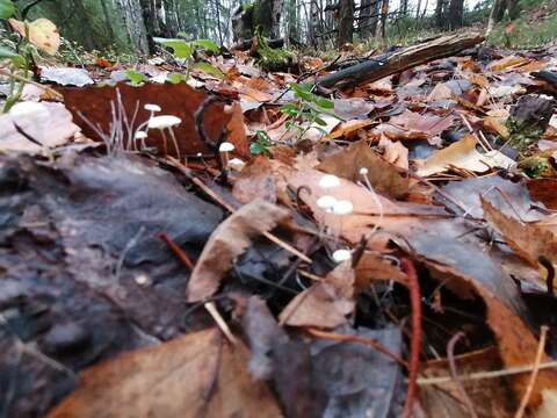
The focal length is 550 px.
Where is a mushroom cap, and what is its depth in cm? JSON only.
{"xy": [164, 122], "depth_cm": 15.4}
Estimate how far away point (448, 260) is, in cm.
13.7
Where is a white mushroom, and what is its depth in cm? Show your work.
Pixel: (164, 125)
Edges: (160, 116), (180, 160)
Size in pixels = sqrt((180 - 160)^2 + (160 - 116)^2) = 48 px
True size: about 1.4 cm
Distance = focal length * true size / size in pixels = 550 * 1.4 / 48 = 16.0 cm
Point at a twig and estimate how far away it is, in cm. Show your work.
Pixel: (359, 340)
Edges: (306, 329), (407, 364)
Size in pixels = sqrt((407 - 306)^2 + (364 - 329)^2) = 107 px
True size: about 2.3 cm
Distance = focal length * true size / size in pixels = 550 * 2.3 / 107 = 11.8 cm
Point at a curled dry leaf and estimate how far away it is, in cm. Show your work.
Pixel: (230, 245)
Edges: (187, 296), (268, 202)
Size in pixels = sqrt((268 - 187)^2 + (296 - 202)^2) = 124 px
True size: about 2.9 cm
Distance = focal length * true size / size in pixels = 550 * 2.9 / 124 = 12.9 cm
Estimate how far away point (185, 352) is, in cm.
11.3
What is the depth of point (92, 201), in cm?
12.9
